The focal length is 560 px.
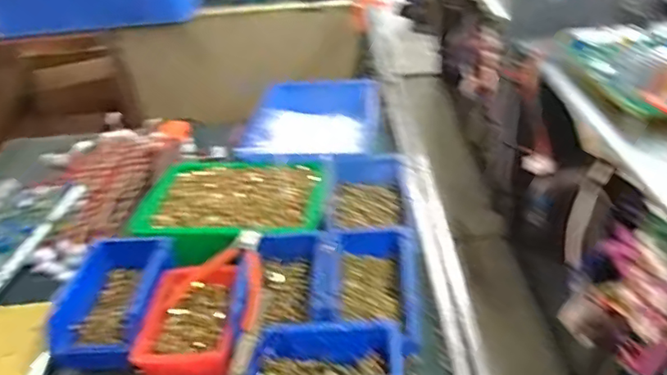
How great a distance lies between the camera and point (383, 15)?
1.63m

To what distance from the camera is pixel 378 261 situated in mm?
708

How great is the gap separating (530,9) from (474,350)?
17.44 inches

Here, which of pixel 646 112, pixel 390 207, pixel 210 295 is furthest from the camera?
pixel 390 207

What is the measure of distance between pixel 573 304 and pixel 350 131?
53.1 centimetres

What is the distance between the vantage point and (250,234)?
27.35 inches

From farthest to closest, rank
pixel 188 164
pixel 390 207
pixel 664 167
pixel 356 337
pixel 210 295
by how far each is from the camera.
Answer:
pixel 188 164
pixel 390 207
pixel 210 295
pixel 356 337
pixel 664 167

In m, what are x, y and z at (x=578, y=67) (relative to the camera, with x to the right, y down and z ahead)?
(0.247, -0.121, 0.554)

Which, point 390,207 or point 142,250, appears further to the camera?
point 390,207

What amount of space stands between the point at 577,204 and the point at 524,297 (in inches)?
5.90

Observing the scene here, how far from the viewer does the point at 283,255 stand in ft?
2.29

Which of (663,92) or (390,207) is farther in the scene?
(390,207)

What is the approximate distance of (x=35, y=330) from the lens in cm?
69.0

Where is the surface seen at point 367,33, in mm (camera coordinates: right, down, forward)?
(99, -439, 1613)

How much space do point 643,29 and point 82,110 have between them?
87.76 inches

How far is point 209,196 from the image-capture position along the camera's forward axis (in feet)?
2.71

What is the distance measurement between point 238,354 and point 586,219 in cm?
39.2

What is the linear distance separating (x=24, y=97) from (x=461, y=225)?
199.1cm

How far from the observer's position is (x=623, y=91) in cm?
49.6

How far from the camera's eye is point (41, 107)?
7.545ft

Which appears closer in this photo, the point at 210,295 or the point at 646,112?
the point at 646,112

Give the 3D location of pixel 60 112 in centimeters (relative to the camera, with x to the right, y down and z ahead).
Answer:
(-108.9, -29.8, 232.7)

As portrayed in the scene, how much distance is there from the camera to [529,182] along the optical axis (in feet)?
2.44
